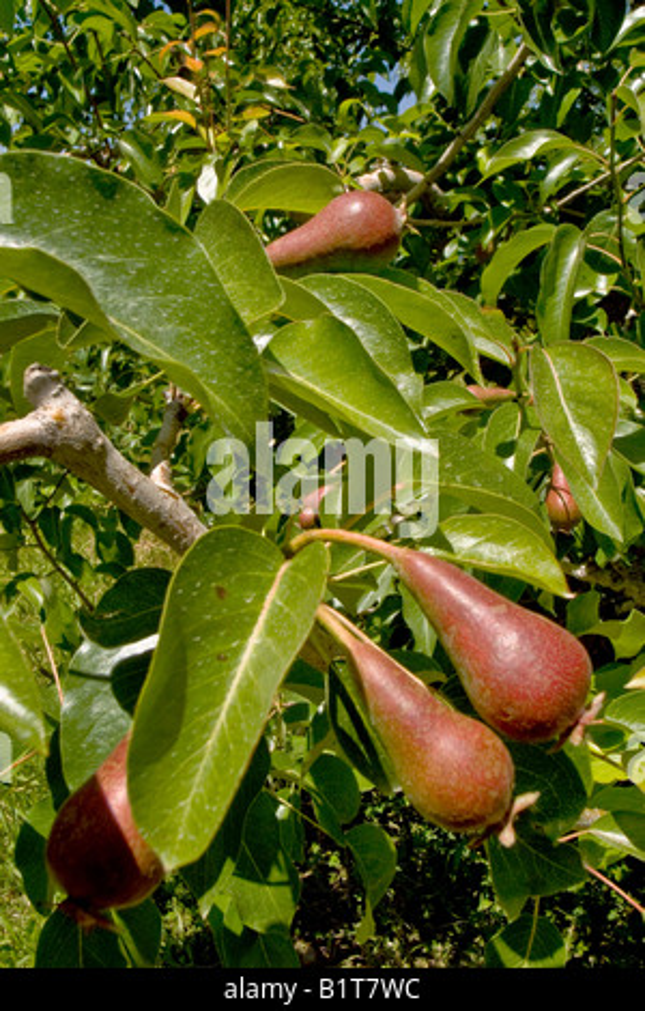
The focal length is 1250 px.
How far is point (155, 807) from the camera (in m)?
0.312
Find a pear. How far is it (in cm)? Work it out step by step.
Position in the image: (431, 743)
Edge pixels: (323, 611), (506, 831)
Size in the image = sqrt((506 - 323)^2 + (831 - 611)^2) = 286 px
Actual size: about 8.2 cm
Distance from the camera = focal length * actual size / size in the image = 1250 * 8.2 / 286 = 35.8 cm
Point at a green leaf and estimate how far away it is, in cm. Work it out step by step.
Position in the image: (216, 682)
Edge pixels: (160, 855), (263, 540)
Size in the image = sqrt((263 - 160)^2 + (855 - 540)^2) = 331 px
Actual size: about 8.7 cm
Distance from the camera = focal length * actual size / size in the image = 1250 * 8.7 / 331 = 32.9 cm
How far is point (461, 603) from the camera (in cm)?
36.9
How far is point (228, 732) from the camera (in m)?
0.320
